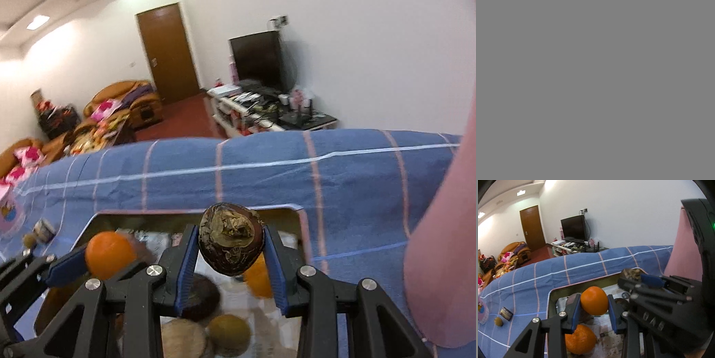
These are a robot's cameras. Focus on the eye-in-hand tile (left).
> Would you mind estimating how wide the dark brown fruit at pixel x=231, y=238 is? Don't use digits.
Four centimetres.
